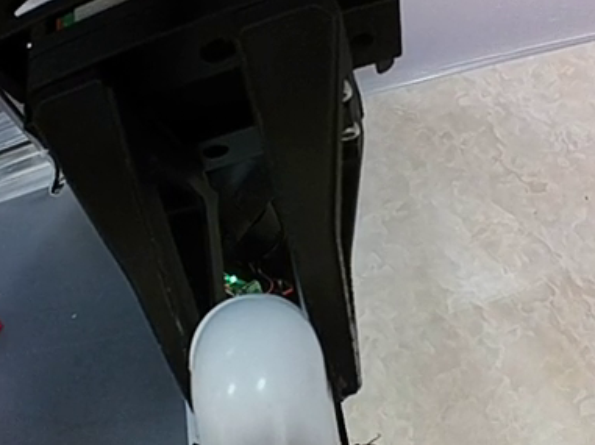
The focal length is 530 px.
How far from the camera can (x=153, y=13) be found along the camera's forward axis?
0.102 meters

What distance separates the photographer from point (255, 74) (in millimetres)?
97

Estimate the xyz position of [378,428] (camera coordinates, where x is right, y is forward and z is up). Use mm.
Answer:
(67, 413, -169)

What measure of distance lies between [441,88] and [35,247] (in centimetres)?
51.9

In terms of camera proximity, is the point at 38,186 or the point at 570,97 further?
the point at 38,186

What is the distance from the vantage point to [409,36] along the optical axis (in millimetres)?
597

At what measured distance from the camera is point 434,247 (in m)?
0.487

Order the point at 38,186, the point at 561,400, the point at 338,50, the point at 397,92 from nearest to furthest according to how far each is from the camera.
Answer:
the point at 338,50, the point at 561,400, the point at 397,92, the point at 38,186

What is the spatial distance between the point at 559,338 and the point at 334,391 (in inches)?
15.15

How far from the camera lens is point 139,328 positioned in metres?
0.509

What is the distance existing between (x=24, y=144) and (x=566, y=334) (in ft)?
2.383

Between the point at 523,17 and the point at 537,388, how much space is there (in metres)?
0.445

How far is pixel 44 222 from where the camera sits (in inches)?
24.15

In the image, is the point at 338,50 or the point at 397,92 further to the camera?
the point at 397,92

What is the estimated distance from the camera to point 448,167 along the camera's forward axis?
1.730 ft

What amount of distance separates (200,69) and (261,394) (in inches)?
2.72

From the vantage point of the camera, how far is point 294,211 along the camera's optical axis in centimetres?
9.9

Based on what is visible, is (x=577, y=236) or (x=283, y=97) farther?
(x=577, y=236)

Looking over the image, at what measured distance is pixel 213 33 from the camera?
0.102m

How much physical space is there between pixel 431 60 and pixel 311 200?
0.590 metres

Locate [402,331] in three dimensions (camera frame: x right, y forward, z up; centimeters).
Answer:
(9.1, 45.2, -9.5)

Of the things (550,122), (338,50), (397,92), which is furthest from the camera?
(397,92)

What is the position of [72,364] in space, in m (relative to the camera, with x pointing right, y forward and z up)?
(-0.229, 0.502, -0.148)
